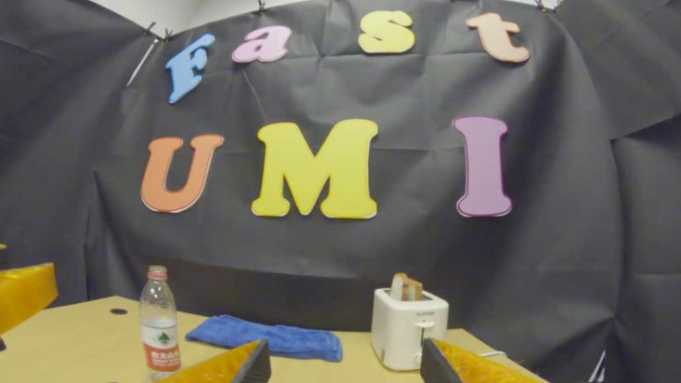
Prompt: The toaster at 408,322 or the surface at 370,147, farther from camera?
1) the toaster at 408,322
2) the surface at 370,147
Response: 2)

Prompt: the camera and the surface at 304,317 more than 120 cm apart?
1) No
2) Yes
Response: 1)

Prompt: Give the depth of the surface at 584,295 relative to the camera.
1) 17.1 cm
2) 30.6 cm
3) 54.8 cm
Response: 3)

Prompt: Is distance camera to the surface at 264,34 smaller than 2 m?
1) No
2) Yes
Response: 2)

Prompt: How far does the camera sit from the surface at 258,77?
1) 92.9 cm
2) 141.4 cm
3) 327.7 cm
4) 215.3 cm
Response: 1)

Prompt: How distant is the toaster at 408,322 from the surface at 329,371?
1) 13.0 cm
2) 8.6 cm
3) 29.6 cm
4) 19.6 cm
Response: 4)

